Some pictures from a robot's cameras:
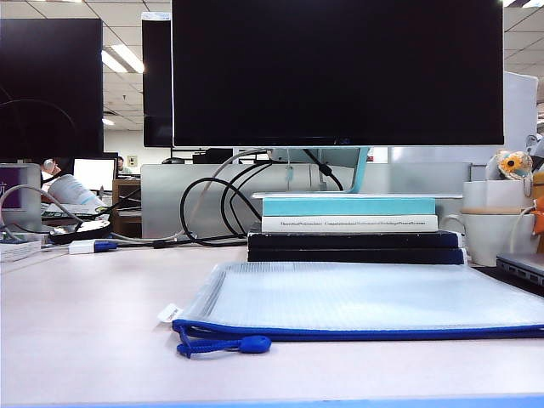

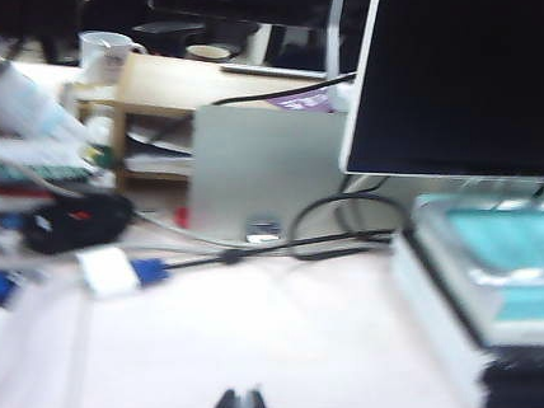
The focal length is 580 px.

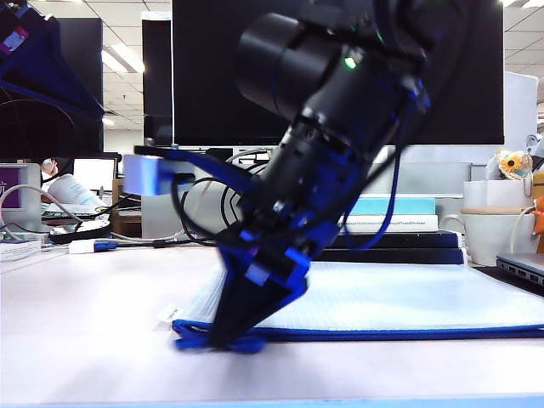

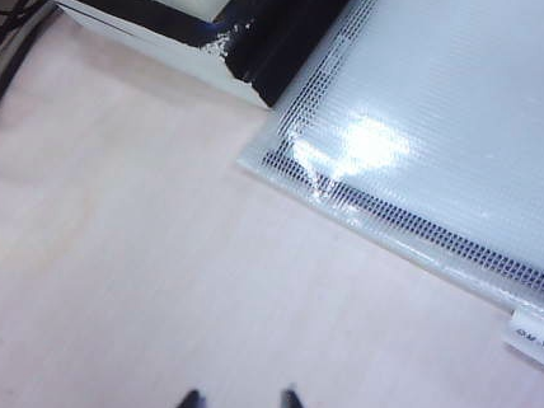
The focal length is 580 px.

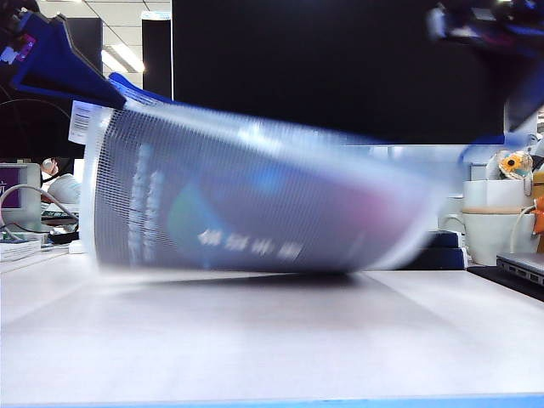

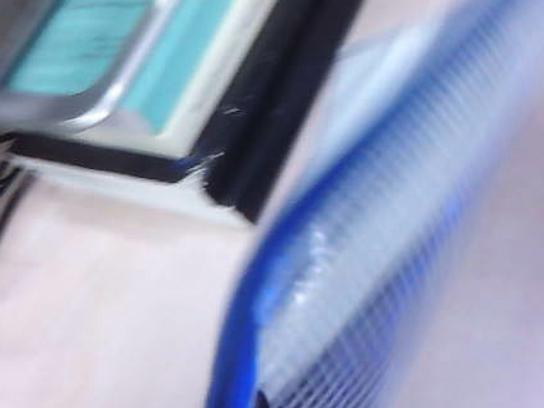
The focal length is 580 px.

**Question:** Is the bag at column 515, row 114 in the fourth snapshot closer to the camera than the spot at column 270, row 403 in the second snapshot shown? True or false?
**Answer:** true

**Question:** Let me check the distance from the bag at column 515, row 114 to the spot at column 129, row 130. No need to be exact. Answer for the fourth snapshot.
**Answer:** 24cm

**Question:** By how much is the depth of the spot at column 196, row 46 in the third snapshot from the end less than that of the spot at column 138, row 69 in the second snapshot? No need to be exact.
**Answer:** 40cm

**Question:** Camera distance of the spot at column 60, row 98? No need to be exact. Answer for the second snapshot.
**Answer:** 77cm

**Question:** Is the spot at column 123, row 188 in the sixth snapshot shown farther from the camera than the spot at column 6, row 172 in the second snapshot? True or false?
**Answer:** false

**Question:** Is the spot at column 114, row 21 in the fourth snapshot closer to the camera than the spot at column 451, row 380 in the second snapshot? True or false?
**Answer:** true

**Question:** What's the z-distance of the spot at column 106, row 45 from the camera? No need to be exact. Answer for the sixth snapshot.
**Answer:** 36cm

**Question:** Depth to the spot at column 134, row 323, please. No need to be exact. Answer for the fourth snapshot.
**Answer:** 33cm

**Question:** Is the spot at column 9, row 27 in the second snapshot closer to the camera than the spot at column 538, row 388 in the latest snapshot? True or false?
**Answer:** false

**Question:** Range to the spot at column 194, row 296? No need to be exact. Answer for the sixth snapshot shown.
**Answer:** 36cm

